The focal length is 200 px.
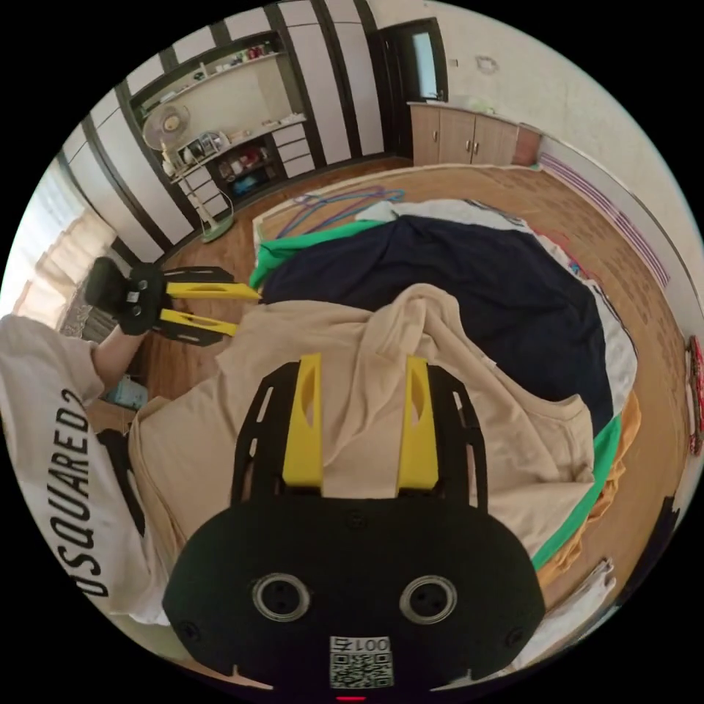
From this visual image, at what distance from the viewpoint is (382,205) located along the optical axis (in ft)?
1.26

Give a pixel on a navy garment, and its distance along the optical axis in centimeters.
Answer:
(499, 292), 26.8 centimeters

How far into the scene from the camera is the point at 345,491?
18.5 centimetres

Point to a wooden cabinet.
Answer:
[461, 136]

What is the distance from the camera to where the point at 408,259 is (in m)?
0.29

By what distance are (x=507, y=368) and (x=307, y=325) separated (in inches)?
10.17

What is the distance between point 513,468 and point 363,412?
0.18 m

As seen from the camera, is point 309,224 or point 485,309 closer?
point 485,309

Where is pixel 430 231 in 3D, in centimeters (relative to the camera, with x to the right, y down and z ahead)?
(13.1, -22.0, 29.8)

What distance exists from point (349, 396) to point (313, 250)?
0.805 ft

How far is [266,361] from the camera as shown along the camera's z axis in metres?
0.24

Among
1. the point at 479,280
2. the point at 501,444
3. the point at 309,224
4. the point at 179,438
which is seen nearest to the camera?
the point at 501,444

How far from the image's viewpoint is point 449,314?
0.803 feet

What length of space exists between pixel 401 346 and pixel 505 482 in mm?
196

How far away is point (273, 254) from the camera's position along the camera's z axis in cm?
32.4

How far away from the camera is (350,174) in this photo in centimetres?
180.1

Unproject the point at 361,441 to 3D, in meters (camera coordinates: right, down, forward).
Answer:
(0.008, 0.085, 0.207)

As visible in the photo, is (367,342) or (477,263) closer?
(367,342)

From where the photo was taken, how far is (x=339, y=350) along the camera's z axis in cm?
23.7
